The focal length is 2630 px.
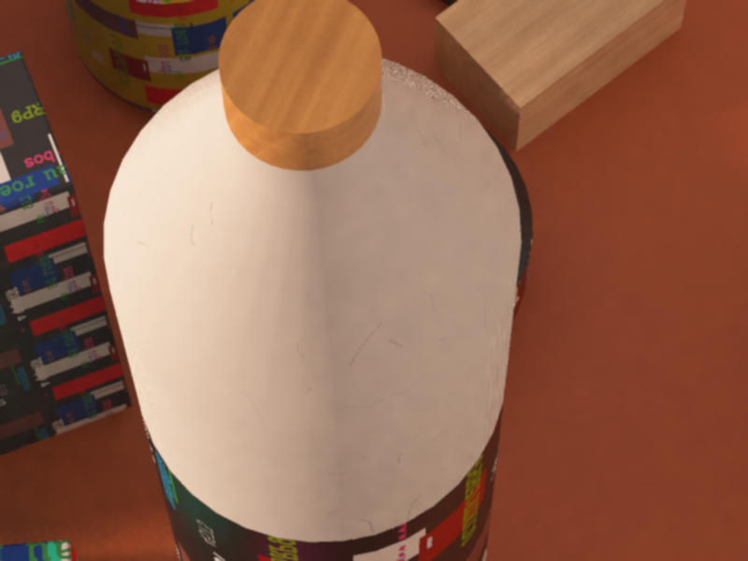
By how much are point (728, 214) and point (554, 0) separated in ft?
0.278

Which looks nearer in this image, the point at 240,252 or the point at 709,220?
the point at 240,252

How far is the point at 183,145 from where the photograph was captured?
522mm

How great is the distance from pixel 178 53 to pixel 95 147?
0.056 m

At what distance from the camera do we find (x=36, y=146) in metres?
0.643

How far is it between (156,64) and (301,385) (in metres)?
0.275

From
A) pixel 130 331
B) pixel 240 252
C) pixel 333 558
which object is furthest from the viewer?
pixel 333 558

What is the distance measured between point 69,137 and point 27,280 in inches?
5.87

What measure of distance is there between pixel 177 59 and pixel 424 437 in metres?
0.251

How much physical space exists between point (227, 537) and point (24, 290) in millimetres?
100

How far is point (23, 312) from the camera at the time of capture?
69.5cm

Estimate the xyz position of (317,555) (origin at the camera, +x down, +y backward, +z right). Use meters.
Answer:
(0.065, -0.618, -0.013)

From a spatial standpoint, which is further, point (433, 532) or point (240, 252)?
point (433, 532)

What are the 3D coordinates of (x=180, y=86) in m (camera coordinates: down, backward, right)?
(-0.059, -0.798, -0.059)

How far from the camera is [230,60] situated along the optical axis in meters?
0.481

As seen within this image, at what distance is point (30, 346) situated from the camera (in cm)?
71.7

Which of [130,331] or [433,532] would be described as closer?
[130,331]

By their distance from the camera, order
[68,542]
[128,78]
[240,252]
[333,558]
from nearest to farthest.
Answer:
[240,252] → [333,558] → [68,542] → [128,78]

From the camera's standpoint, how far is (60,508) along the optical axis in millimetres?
774

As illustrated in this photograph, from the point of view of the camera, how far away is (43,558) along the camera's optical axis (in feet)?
2.431

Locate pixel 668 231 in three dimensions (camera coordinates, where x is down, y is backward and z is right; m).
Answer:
(-0.015, -0.807, 0.091)

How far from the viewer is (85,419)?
78.0 cm

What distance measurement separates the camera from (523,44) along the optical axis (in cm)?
79.8
